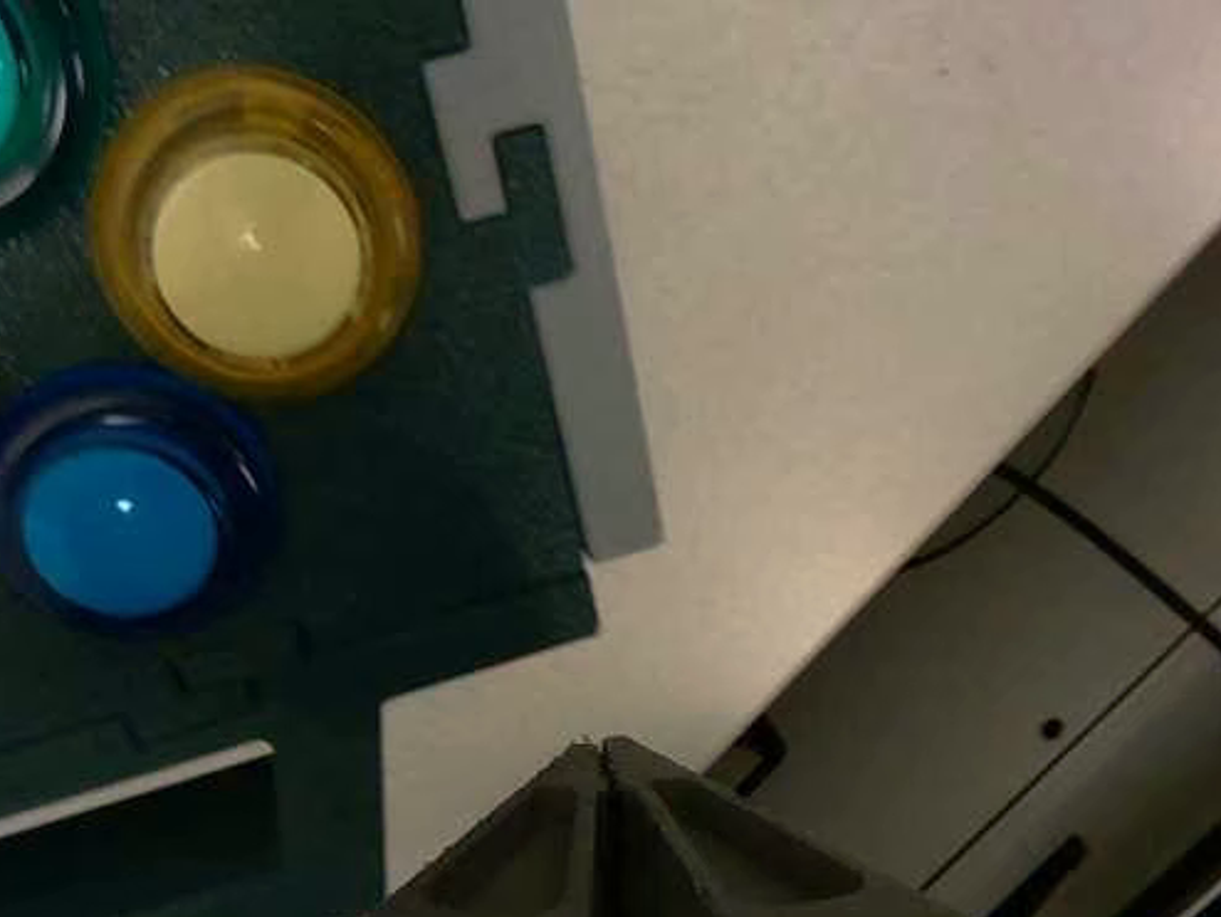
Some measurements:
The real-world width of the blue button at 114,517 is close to 2.1 centimetres.
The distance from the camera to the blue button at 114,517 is 11.5 centimetres.
